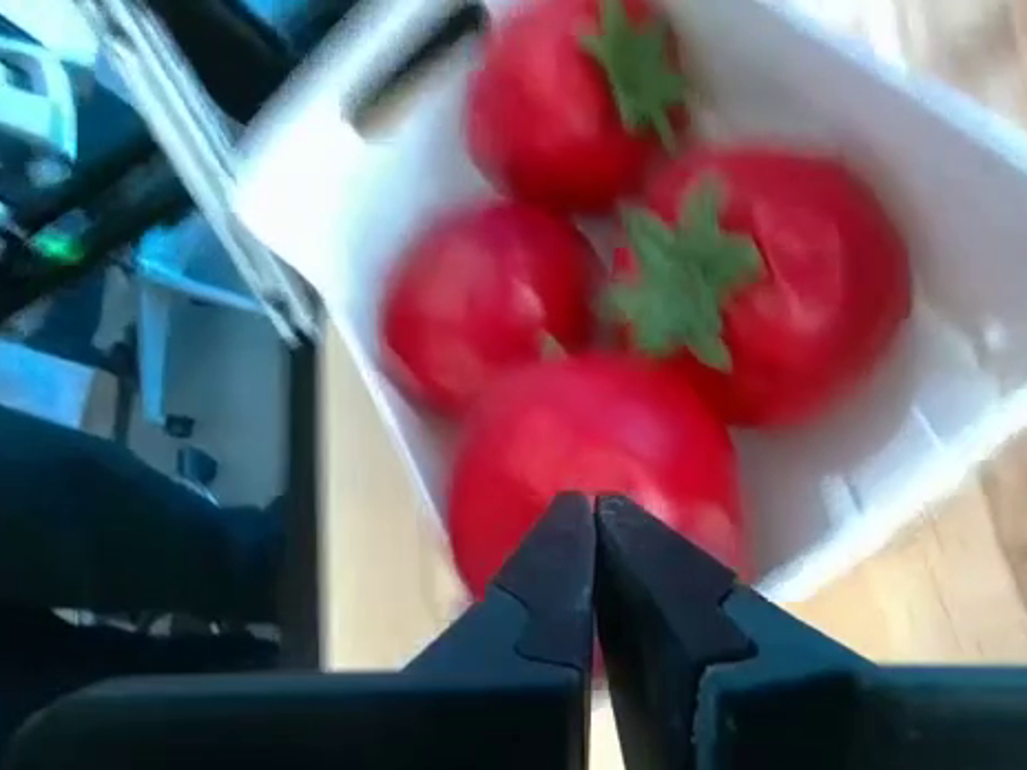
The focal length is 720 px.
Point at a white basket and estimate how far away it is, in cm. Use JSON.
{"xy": [366, 198], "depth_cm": 22.4}
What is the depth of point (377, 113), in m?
0.221
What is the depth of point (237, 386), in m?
1.515
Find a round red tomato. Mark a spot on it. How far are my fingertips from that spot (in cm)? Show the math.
Where the fingertips would meet: at (605, 520), depth ≈ 10.9 cm
Round red tomato: at (758, 297), depth ≈ 14.9 cm
Ahead = object depth − fingertip depth = 14.9 − 10.9 = 4.0 cm
Right of the fingertips ≈ 3.6 cm
Down from the fingertips ≈ -3.9 cm
Total distance = √(ahead² + right² + down²) = √(4.0² + 3.6² + (-3.9)²) = 6.6 cm
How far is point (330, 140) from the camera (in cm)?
21.7
